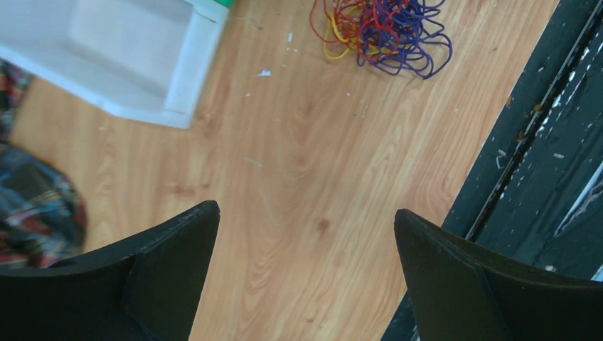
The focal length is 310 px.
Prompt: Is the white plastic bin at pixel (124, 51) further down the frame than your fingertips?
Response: no

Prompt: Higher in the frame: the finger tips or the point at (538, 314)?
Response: the finger tips

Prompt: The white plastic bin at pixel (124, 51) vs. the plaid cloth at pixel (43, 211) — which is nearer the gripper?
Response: white plastic bin

